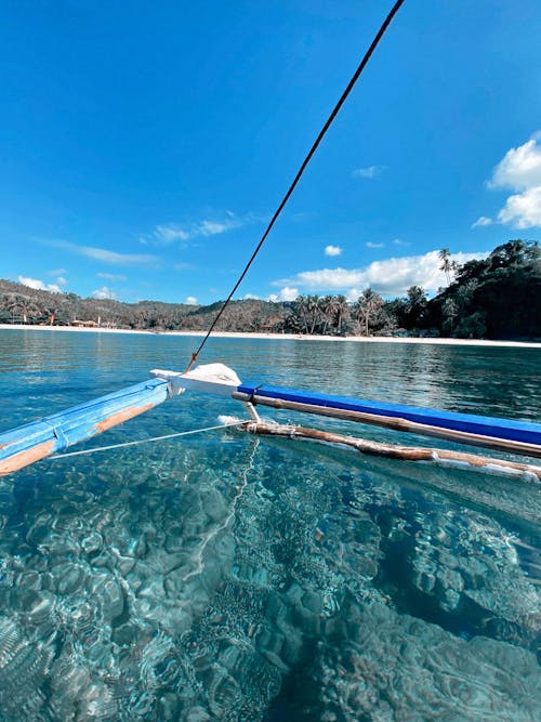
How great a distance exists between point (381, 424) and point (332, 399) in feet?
2.77

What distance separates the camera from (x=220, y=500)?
156 inches

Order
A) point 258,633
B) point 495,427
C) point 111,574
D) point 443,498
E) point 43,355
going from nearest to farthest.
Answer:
point 258,633, point 111,574, point 495,427, point 443,498, point 43,355

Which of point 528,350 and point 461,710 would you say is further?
point 528,350

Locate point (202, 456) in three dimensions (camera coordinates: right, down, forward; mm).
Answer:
(-1248, 1758, 5371)

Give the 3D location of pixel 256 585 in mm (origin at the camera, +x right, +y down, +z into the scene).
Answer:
(-122, 2024, 2629)

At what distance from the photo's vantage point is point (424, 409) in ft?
13.0

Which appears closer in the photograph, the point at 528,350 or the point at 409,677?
the point at 409,677

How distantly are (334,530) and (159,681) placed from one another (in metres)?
2.08

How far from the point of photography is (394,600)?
2.50 metres

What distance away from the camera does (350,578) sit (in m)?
2.70

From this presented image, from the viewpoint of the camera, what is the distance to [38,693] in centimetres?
180

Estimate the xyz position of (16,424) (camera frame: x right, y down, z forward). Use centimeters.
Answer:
(-604, 152, 693)

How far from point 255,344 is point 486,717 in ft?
182

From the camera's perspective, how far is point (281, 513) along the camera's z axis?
12.1 feet

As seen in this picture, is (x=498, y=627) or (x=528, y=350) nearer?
(x=498, y=627)

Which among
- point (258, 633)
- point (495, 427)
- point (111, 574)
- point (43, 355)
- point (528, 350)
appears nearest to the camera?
point (258, 633)

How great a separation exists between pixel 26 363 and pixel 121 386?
420 inches

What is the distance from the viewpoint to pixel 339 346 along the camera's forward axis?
5259 centimetres

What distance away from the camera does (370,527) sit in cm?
346

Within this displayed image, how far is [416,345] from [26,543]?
6235 centimetres

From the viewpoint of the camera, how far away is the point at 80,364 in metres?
18.8

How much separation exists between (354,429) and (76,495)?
5.83 m
